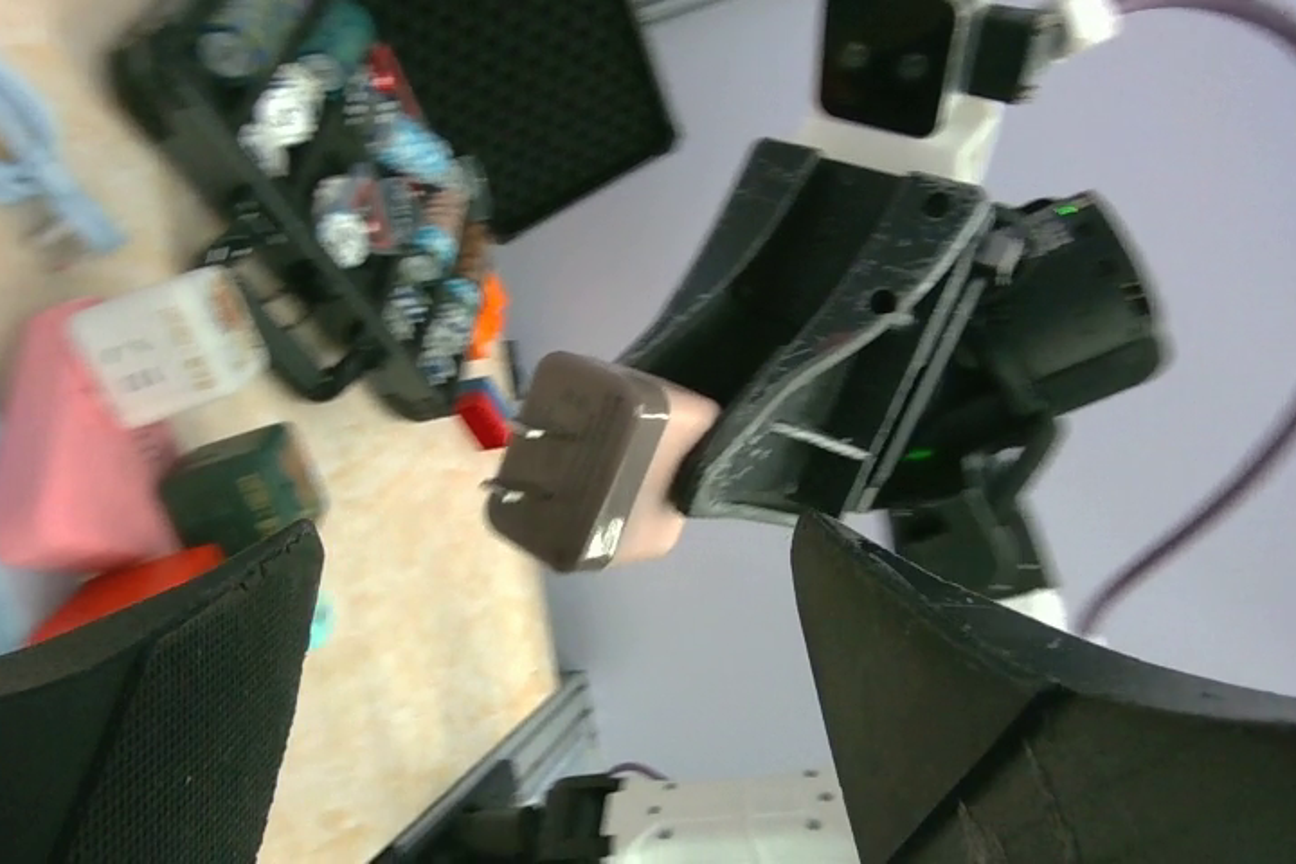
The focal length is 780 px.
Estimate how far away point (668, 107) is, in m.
0.71
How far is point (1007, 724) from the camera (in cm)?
8.0
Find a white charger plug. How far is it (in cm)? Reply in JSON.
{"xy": [170, 346], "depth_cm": 34.4}
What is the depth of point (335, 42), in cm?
53.8
